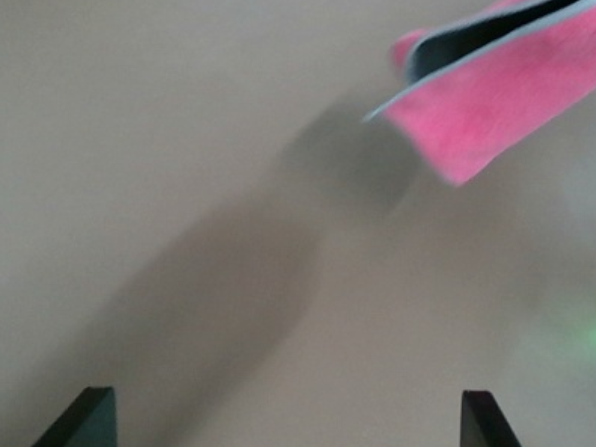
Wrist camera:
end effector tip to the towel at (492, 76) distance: 30.6 cm
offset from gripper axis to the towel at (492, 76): 12.5 cm right / 11.4 cm up
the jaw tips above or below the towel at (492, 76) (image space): below
